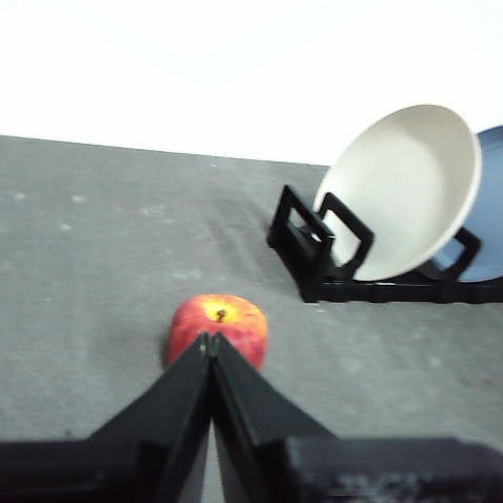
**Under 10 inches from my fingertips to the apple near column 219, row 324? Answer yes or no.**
Yes.

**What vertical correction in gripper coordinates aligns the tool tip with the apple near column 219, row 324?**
3.5 inches down.

